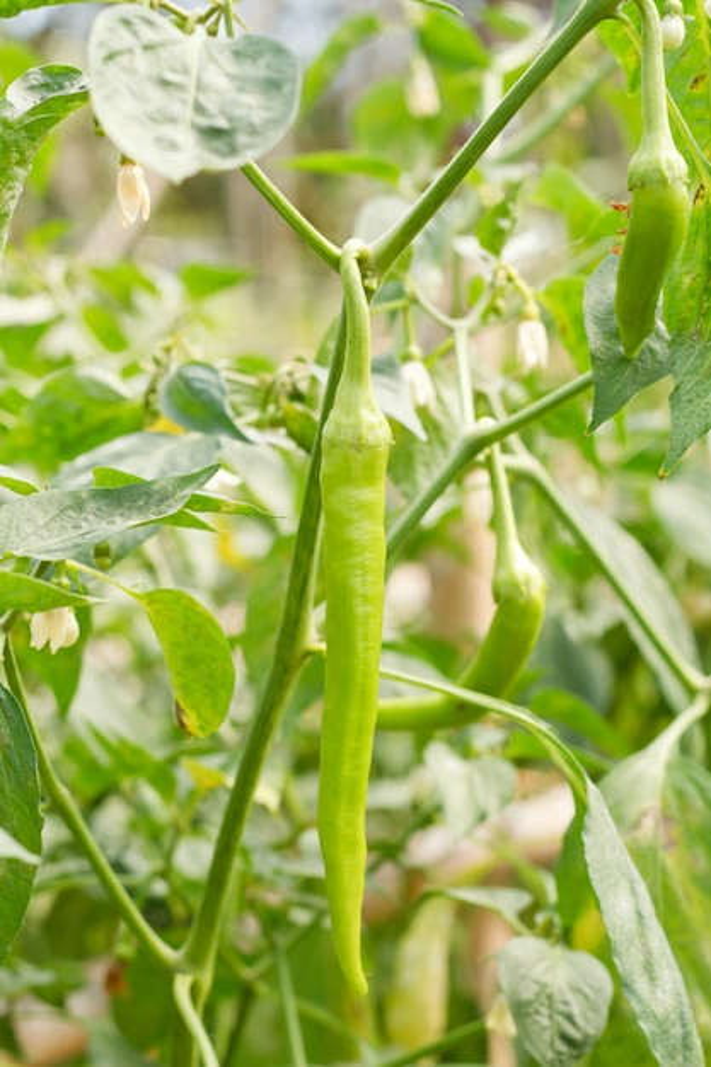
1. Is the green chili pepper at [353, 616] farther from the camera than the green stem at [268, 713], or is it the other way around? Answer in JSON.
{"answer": "green stem"}
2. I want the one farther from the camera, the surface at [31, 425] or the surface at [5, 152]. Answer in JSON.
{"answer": "surface at [31, 425]"}
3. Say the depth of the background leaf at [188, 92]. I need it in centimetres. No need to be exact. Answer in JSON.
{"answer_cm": 35}
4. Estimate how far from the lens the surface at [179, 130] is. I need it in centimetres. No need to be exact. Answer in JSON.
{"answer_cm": 34}
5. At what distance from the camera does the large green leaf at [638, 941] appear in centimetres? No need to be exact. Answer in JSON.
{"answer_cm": 43}
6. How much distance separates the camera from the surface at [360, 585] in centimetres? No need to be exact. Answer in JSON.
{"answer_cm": 39}
